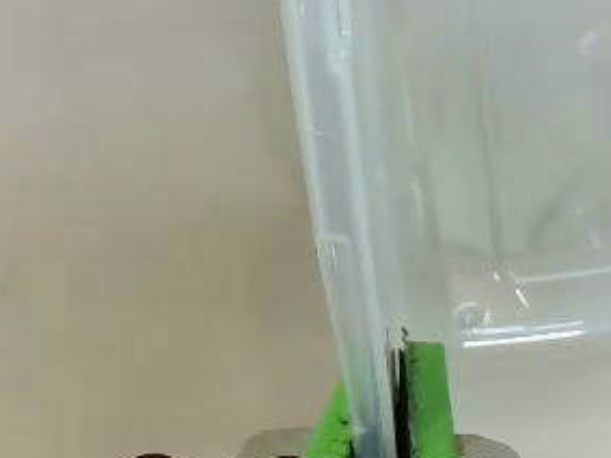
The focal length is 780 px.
| pixel [195, 275] distance from lens | 0.231 metres. |
| closer one (pixel [24, 366], pixel [493, 55]) | Pixel [493, 55]. |
| pixel [277, 212] observed depth | 0.223 metres. |
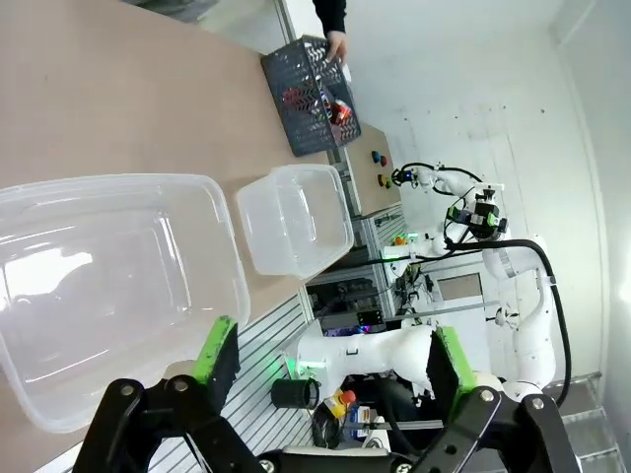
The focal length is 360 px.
| pixel [418, 65] distance from lens | 3.429 metres. |
| closer one (pixel [536, 146], pixel [218, 103]) | Pixel [218, 103]. |
| pixel [494, 322] observed depth | 3.428 metres. |
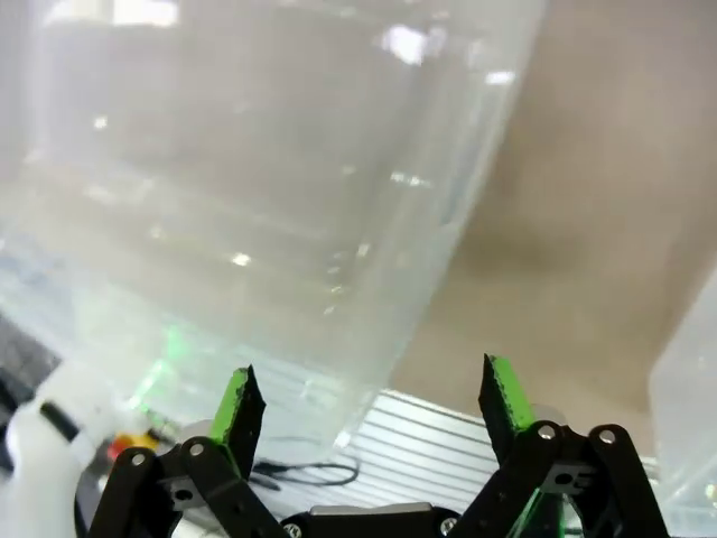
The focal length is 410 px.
| pixel [224, 16] distance from lens | 0.162 metres. |
| closer one (pixel [294, 214], pixel [222, 283]) | Pixel [294, 214]. |
| pixel [598, 328] observed depth | 0.196 metres. |
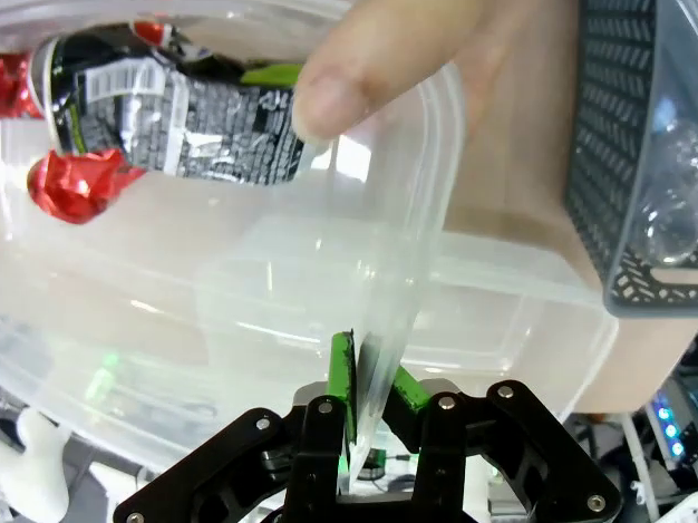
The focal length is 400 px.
| pixel [494, 239] distance from lens | 0.342 metres. |
| closer one (pixel [550, 329], pixel [527, 83]) | Pixel [527, 83]. |
| pixel [678, 407] observed depth | 1.109 metres. |
